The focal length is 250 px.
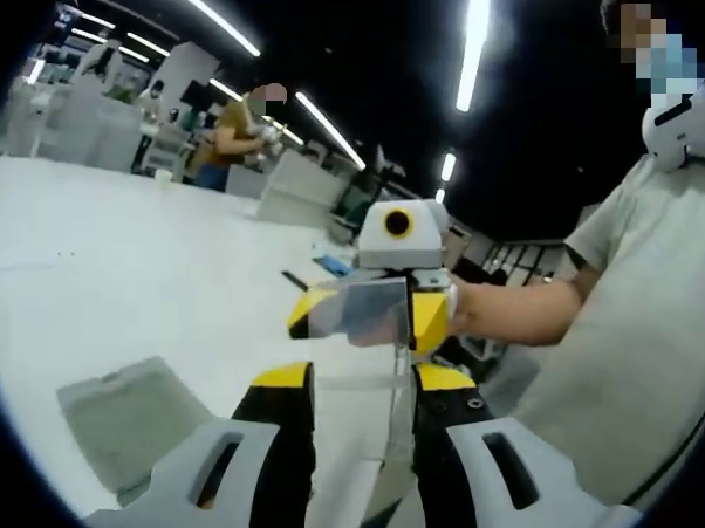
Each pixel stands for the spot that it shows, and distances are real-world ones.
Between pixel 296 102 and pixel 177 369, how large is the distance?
15.830 ft

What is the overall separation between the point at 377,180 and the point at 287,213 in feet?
4.083

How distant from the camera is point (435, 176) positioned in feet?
16.261

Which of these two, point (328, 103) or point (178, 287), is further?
point (328, 103)

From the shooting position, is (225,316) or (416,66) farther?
(416,66)

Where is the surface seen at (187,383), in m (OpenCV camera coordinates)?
(-0.216, 0.158, 0.246)

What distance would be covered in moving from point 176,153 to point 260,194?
1732 mm

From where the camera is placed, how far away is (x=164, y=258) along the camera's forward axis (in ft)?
1.426

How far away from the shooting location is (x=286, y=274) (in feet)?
2.437

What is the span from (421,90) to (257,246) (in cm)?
326.2

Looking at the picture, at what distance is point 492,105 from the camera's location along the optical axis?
221.7 cm

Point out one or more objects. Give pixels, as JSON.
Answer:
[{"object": "white table", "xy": [114, 267]}, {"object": "grey translucent fixture", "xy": [124, 413]}, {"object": "grey shirt", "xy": [629, 338]}, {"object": "divider", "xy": [371, 308]}]

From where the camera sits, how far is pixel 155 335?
0.269 m

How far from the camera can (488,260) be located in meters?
5.860

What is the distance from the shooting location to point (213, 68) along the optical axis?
9.880 ft

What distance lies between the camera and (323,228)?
1.907 meters

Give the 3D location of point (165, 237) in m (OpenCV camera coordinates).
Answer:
(-0.479, -0.065, 0.503)

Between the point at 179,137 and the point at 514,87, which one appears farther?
the point at 179,137
